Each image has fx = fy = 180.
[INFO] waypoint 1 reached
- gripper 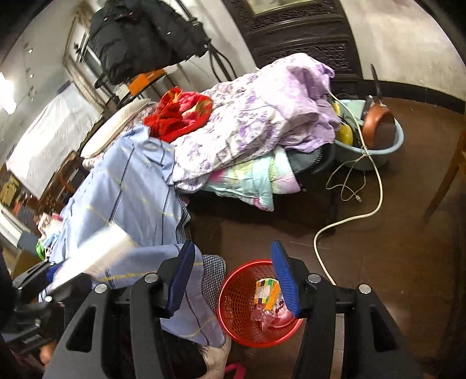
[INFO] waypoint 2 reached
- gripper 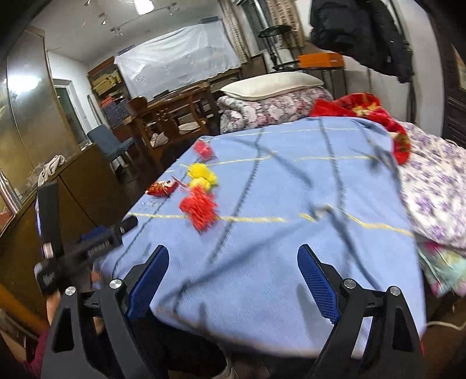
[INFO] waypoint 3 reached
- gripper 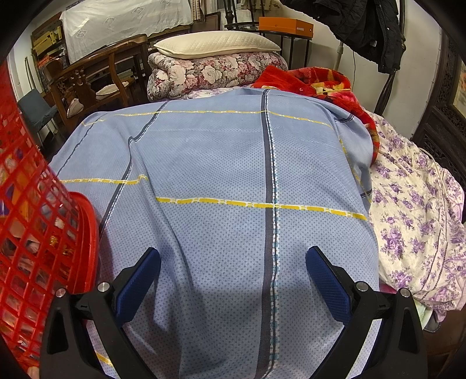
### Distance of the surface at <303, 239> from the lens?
11.6 centimetres

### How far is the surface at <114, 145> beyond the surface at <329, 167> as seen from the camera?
3.7 centimetres

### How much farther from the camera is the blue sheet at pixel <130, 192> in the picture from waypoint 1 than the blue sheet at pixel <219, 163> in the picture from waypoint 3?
25.4 centimetres

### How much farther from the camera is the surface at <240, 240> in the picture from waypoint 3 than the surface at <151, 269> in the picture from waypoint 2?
3.0 centimetres

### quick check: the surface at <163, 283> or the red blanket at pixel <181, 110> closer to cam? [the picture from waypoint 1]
The surface at <163, 283>

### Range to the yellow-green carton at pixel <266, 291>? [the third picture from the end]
45.6 centimetres

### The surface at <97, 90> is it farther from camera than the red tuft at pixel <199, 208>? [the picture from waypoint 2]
Yes

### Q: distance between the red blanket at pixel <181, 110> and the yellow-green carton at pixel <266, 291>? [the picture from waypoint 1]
88.6 centimetres

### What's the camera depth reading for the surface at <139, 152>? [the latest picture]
17.7 centimetres

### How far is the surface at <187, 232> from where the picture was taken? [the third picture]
11.9 centimetres

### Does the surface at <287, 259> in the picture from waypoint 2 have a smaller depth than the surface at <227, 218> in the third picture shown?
No

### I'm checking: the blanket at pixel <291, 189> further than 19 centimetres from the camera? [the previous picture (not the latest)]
Yes

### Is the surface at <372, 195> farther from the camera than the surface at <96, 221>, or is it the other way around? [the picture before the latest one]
The surface at <96, 221>

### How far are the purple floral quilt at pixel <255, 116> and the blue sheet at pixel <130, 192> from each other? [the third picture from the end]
35.8 centimetres

